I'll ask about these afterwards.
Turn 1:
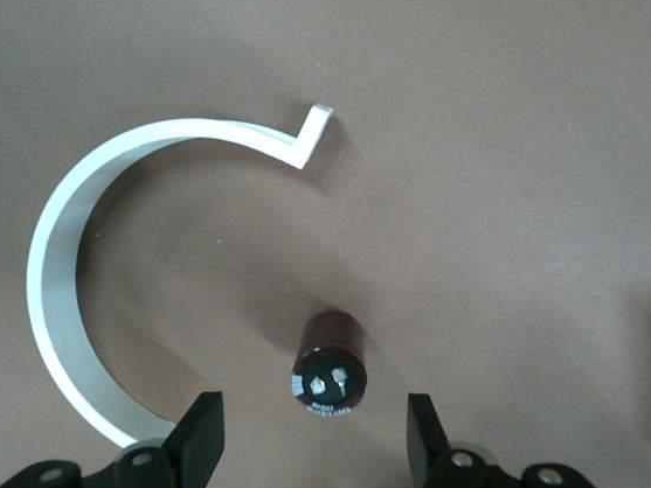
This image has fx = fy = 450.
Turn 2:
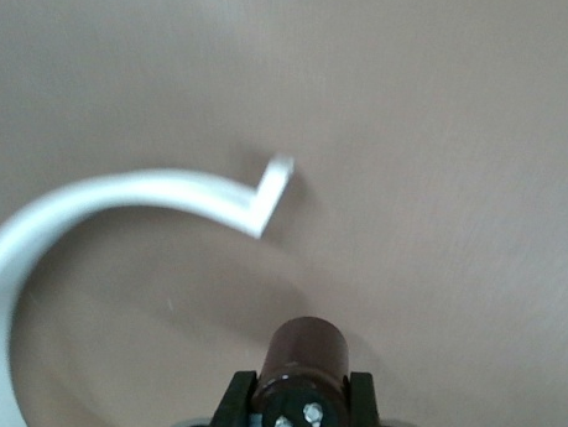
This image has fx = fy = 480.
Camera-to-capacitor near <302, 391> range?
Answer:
12.8 cm
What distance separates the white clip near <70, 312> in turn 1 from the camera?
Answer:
21.3 cm
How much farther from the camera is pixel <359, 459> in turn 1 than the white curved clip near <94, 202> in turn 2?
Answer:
4.6 cm
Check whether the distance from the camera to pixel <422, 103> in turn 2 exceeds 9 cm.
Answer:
yes
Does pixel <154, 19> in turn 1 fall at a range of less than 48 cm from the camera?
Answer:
yes
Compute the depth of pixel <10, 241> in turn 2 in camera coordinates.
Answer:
18.1 cm
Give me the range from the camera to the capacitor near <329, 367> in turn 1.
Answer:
16.5 cm
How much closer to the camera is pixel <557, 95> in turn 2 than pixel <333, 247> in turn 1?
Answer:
3.4 cm
